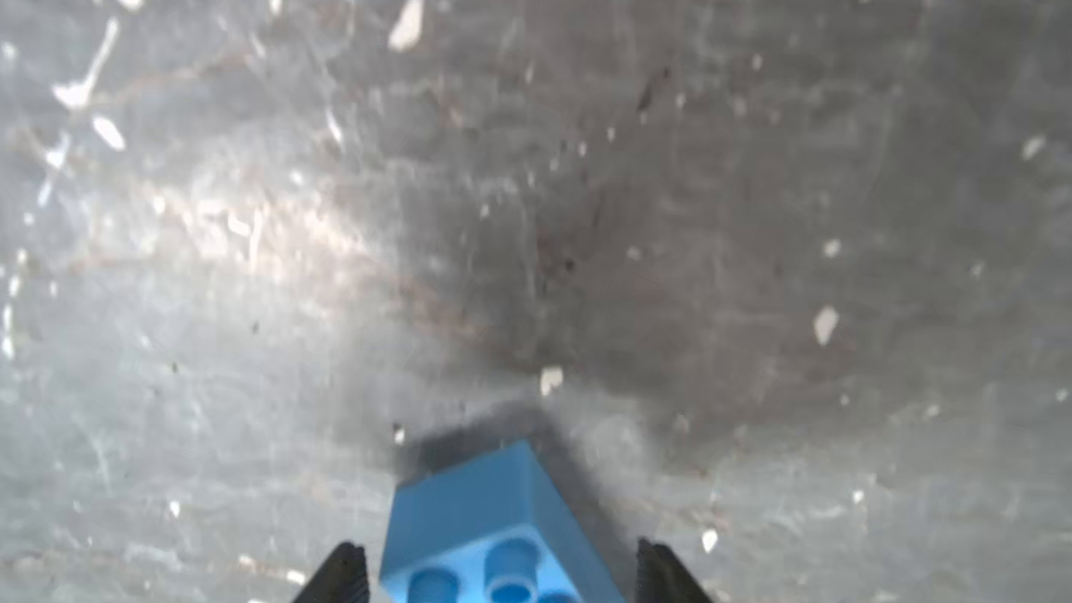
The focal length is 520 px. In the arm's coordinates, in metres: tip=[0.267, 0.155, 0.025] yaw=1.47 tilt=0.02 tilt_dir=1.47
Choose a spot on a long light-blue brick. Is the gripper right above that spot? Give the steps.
Long light-blue brick: at (511, 575)
Where the gripper would land: (514, 567)
Offset right in the image ≈ 0.000 m
Offset up in the image ≈ 0.004 m
Image right, in the arm's axes = (cos(yaw), sin(yaw)) = (cos(1.47), sin(1.47)) = (0.101, 0.995)
Image up, in the arm's axes = (-sin(yaw), cos(yaw)) = (-0.995, 0.101)
Move = offset right × image right + offset up × image up = 0.000 × (0.101, 0.995) + 0.004 × (-0.995, 0.101) = (-0.004, 0.000) m
Target = tip + move = (0.267, 0.155) + (-0.004, 0.000) = (0.263, 0.155) m
Distance to move = √((-0.004)² + 0.000²) = 0.004 m
Lined up (within 0.02 m)? 0.004 < 0.02, so yes
